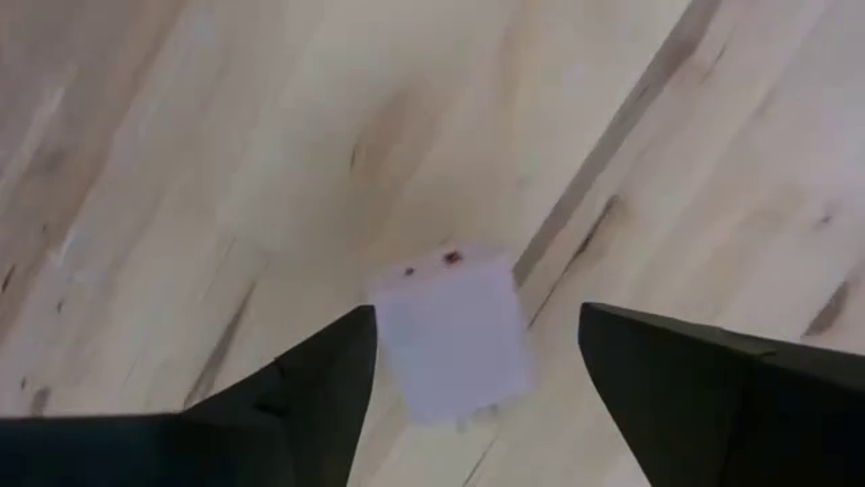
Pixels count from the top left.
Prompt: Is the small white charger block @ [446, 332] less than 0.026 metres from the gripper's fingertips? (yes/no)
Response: yes

